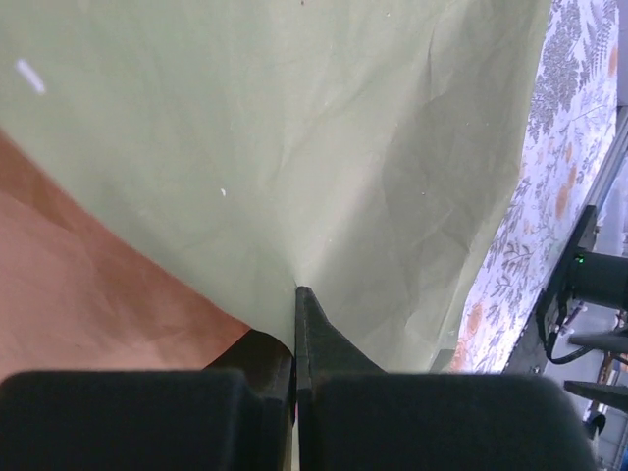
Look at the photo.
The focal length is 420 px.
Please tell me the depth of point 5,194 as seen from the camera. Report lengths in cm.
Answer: about 11.0 cm
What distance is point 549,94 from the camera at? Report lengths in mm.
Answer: about 401 mm
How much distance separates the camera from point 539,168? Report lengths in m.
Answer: about 0.414 m
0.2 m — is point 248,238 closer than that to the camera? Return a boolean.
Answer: true
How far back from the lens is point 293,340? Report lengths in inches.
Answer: about 3.7 in
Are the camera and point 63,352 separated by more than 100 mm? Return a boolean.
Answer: true
